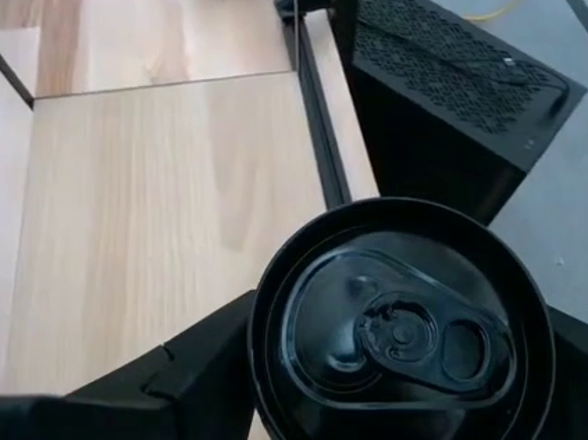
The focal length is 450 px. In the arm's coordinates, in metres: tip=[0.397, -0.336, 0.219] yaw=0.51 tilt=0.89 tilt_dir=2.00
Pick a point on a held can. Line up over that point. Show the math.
Held can: pixel (395, 335)
Where the gripper would land: (386, 310)
Error right in the picture ≈ -0.005 m
Error up in the picture ≈ -0.017 m
Picture right, in the arm's axes = (cos(yaw), sin(yaw)) = (cos(0.51), sin(0.51)) = (0.873, 0.488)
Picture up, in the arm's axes = (-sin(yaw), cos(yaw)) = (-0.488, 0.873)
Move = error right × picture right + error up × picture up = -0.005 × (0.873, 0.488) + (-0.017) × (-0.488, 0.873) = (0.004, -0.017) m
Goal = tip + move = (0.397, -0.336) + (0.004, -0.017) = (0.401, -0.353) m
Length of the move = √(0.004² + (-0.017)²) = 0.017 m
Lined up before moving (within 0.02 m)? 0.017 < 0.02, so yes
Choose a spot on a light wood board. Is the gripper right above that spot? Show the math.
Light wood board: pixel (157, 190)
Where the gripper would land: (386, 310)
Error right in the picture ≈ -0.120 m
Error up in the picture ≈ 0.138 m
Picture right, in the arm's axes = (cos(yaw), sin(yaw)) = (cos(0.51), sin(0.51)) = (0.873, 0.488)
Picture up, in the arm's axes = (-sin(yaw), cos(yaw)) = (-0.488, 0.873)
Move = error right × picture right + error up × picture up = -0.120 × (0.873, 0.488) + 0.138 × (-0.488, 0.873) = (-0.172, 0.062) m
Goal = tip + move = (0.397, -0.336) + (-0.172, 0.062) = (0.225, -0.274) m
Length of the move = √((-0.172)² + 0.062²) = 0.183 m
Lined up (within 0.02 m)? 0.183 ≥ 0.02, so no
